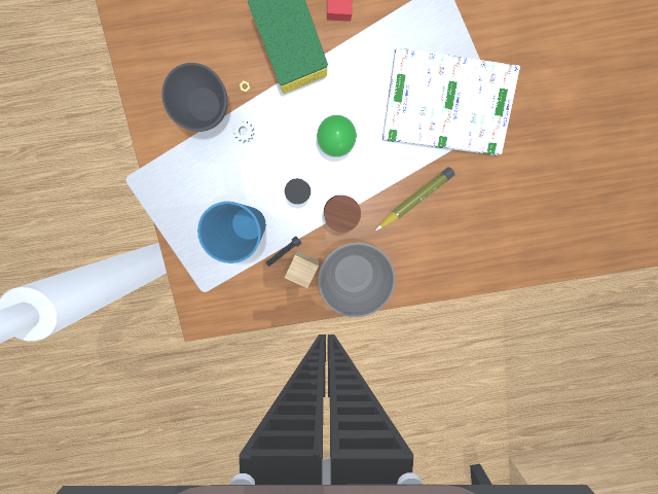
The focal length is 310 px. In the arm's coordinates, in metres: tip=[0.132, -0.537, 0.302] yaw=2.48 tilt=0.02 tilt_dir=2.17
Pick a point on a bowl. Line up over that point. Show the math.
Bowl: at (356, 279)
Spot straight below the gripper: (321, 235)
Error right in the image ≈ 0.056 m
Error up in the image ≈ -0.072 m
Image right, in the arm's axes = (cos(yaw), sin(yaw)) = (cos(2.48), sin(2.48)) = (-0.789, 0.614)
Image up, in the arm's axes = (-sin(yaw), cos(yaw)) = (-0.614, -0.789)
Move = error right × image right + error up × image up = 0.056 × (-0.789, 0.614) + (-0.072) × (-0.614, -0.789) = (0.000, 0.091) m
Goal = tip + move = (0.132, -0.537) + (0.000, 0.091) = (0.132, -0.446) m
Distance to move = √(0.000² + 0.091²) = 0.091 m
Lined up before moving (within 0.02 m)? 0.091 ≥ 0.02, so no
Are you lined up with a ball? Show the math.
Ball: at (336, 136)
Spot straight below the gripper: (321, 235)
Error right in the image ≈ 0.019 m
Error up in the image ≈ 0.143 m
Image right, in the arm's axes = (cos(yaw), sin(yaw)) = (cos(2.48), sin(2.48)) = (-0.789, 0.614)
Image up, in the arm's axes = (-sin(yaw), cos(yaw)) = (-0.614, -0.789)
Move = error right × image right + error up × image up = 0.019 × (-0.789, 0.614) + 0.143 × (-0.614, -0.789) = (-0.103, -0.101) m
Goal = tip + move = (0.132, -0.537) + (-0.103, -0.101) = (0.029, -0.638) m
Distance to move = √((-0.103)² + (-0.101)²) = 0.144 m
Lined up (within 0.02 m)? 0.144 ≥ 0.02, so no
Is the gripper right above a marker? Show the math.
Marker: at (418, 196)
Spot straight below the gripper: (321, 235)
Error right in the image ≈ 0.148 m
Error up in the image ≈ 0.063 m
Image right, in the arm's axes = (cos(yaw), sin(yaw)) = (cos(2.48), sin(2.48)) = (-0.789, 0.614)
Image up, in the arm's axes = (-sin(yaw), cos(yaw)) = (-0.614, -0.789)
Move = error right × image right + error up × image up = 0.148 × (-0.789, 0.614) + 0.063 × (-0.614, -0.789) = (-0.155, 0.041) m
Goal = tip + move = (0.132, -0.537) + (-0.155, 0.041) = (-0.023, -0.496) m
Distance to move = √((-0.155)² + 0.041²) = 0.160 m
Lined up (within 0.02 m)? 0.160 ≥ 0.02, so no
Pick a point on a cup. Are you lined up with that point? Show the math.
Cup: at (230, 231)
Spot straight below the gripper: (321, 235)
Error right in the image ≈ -0.139 m
Error up in the image ≈ 0.011 m
Image right, in the arm's axes = (cos(yaw), sin(yaw)) = (cos(2.48), sin(2.48)) = (-0.789, 0.614)
Image up, in the arm's axes = (-sin(yaw), cos(yaw)) = (-0.614, -0.789)
Move = error right × image right + error up × image up = -0.139 × (-0.789, 0.614) + 0.011 × (-0.614, -0.789) = (0.103, -0.094) m
Goal = tip + move = (0.132, -0.537) + (0.103, -0.094) = (0.235, -0.631) m
Distance to move = √(0.103² + (-0.094)²) = 0.139 m
Lined up (within 0.02 m)? 0.139 ≥ 0.02, so no
